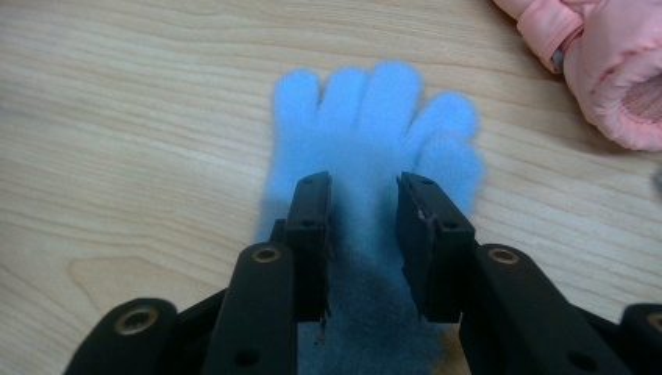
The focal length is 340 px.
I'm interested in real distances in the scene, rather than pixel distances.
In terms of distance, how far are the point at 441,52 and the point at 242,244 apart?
11.6cm

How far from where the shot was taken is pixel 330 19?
0.533ft

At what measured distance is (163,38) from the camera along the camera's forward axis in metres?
0.17

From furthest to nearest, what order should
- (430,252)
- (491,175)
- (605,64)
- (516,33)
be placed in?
(516,33) > (491,175) > (605,64) > (430,252)

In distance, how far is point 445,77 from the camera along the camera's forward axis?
0.14 metres

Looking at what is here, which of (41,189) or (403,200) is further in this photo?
(41,189)

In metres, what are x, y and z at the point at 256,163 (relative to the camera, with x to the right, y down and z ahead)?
(-0.028, -0.009, 0.130)

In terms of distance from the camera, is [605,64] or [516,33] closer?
[605,64]

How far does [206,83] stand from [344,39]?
65 millimetres

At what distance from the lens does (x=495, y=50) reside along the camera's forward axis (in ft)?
0.48

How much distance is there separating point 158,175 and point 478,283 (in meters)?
0.12

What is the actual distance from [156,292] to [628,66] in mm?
154

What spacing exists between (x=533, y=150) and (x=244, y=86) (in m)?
0.12

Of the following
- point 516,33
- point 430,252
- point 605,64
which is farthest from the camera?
point 516,33

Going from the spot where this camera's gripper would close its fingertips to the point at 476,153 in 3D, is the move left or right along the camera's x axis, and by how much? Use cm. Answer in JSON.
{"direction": "right", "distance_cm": 4.1}

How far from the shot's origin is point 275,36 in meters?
0.16

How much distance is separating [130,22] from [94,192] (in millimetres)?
97

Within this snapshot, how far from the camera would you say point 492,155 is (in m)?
0.12

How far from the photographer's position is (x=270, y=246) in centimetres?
7.0

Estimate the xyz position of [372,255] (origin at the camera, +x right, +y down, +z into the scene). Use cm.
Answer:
(1.1, 1.8, 9.1)

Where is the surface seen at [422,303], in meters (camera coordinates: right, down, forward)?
(0.020, 0.026, 0.074)

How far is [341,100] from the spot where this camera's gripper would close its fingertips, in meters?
0.04

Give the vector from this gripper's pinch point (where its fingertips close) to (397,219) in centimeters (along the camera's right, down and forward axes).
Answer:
(0.9, 0.2, -1.9)

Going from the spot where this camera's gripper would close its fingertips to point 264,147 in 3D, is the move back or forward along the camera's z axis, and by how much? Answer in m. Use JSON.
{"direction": "forward", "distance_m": 0.021}

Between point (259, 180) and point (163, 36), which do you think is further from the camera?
point (163, 36)

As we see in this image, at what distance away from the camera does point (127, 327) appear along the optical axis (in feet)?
0.17

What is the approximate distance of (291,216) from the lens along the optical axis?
2.98 inches
